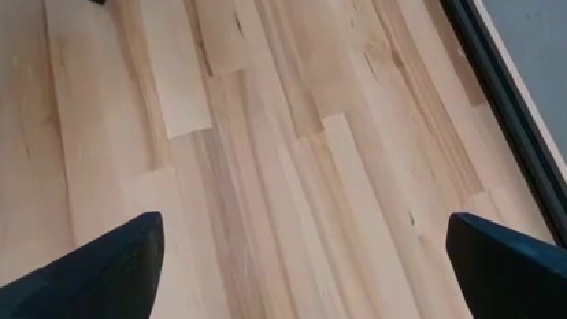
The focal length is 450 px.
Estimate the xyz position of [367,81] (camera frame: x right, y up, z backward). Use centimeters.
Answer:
(7.9, 7.4, -42.2)

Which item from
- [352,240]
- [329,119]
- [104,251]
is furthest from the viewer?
[329,119]

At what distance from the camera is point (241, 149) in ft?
1.30

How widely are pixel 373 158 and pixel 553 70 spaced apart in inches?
51.64

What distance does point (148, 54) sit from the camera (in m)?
0.42

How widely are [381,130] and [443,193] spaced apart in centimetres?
7.6

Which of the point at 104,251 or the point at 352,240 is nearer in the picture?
the point at 104,251

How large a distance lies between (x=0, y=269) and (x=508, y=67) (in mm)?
477

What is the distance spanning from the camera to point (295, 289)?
0.36 metres

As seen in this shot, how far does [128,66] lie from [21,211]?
0.526ft

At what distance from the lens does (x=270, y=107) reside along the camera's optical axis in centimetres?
41.0

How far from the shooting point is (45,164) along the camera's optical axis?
0.39m

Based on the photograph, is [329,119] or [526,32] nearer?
[329,119]

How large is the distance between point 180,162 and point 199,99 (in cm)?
6.3

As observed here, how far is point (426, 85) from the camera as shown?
1.384 ft

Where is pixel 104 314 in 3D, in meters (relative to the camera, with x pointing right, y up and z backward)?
(-0.031, -0.026, -0.075)

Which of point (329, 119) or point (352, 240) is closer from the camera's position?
point (352, 240)

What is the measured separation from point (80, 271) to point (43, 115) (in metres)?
0.38

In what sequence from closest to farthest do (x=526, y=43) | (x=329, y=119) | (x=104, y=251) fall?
(x=104, y=251) → (x=329, y=119) → (x=526, y=43)

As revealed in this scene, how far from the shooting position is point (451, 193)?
389 millimetres

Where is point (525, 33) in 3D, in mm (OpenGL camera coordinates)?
(788, 411, -1456)

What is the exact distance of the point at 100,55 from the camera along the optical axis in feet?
1.38

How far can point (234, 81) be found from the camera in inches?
16.41
